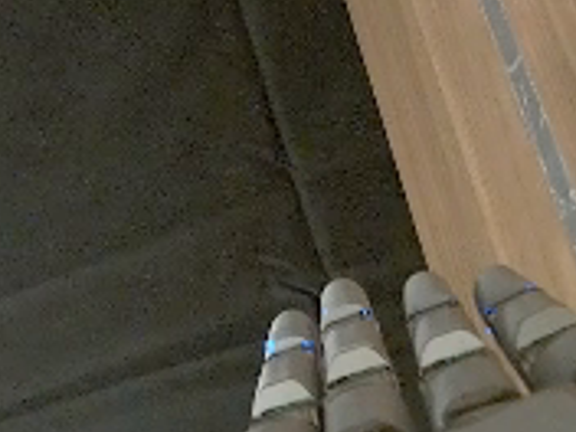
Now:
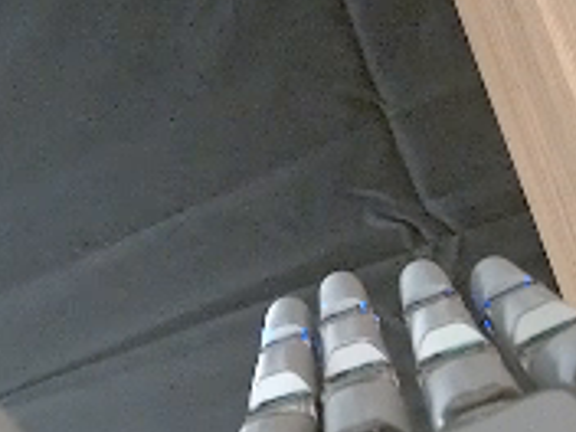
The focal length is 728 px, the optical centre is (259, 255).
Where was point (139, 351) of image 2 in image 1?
[21, 420]
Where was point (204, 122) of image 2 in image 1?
[105, 176]
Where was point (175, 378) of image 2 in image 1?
out of view
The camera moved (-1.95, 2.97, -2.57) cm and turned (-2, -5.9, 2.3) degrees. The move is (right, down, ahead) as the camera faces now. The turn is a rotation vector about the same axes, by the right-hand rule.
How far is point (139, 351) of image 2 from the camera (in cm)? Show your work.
Match in image 1: (21, 420)
Lens distortion: small, but non-square pixels can throw off triangulation
Depth ≈ 60.1 cm
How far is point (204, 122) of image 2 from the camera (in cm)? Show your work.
Match in image 1: (105, 176)
Lens distortion: small, but non-square pixels can throw off triangulation
Depth ≈ 64.5 cm
